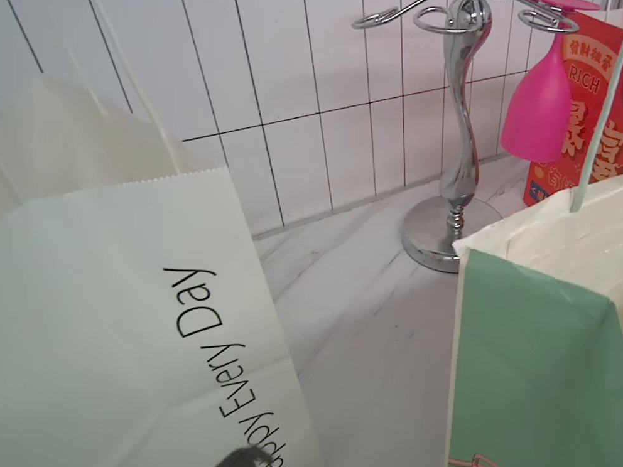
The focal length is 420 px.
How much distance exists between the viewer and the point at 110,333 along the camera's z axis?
215 mm

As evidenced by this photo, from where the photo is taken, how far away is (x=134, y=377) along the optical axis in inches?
9.05

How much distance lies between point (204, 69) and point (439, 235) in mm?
329

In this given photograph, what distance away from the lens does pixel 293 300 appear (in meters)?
0.513

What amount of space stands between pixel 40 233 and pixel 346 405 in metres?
0.290

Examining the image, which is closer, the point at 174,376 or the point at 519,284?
the point at 519,284

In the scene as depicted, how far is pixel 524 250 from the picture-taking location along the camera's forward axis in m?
0.162

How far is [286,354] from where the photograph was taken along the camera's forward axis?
283 millimetres

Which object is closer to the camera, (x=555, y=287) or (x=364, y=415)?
(x=555, y=287)

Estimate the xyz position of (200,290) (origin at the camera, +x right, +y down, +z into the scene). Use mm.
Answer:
(-49, 26, 231)

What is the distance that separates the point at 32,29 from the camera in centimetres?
47.4

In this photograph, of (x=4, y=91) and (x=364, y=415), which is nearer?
(x=364, y=415)

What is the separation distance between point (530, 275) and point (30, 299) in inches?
7.01

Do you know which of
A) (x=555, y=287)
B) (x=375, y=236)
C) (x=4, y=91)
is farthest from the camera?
(x=375, y=236)

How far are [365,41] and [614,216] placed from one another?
1.533 ft

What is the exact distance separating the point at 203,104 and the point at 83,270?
1.276ft

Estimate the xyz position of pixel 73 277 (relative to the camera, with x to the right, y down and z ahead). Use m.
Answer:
(-0.084, 0.015, 0.197)

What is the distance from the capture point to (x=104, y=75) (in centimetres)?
50.8

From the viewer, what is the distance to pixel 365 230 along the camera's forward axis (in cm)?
59.8

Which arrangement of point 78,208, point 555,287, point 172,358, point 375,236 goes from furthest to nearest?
1. point 375,236
2. point 172,358
3. point 78,208
4. point 555,287

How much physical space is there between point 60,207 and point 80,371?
0.068m

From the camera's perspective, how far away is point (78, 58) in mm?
496

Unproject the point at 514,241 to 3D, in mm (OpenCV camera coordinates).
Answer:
(82, 3, 158)
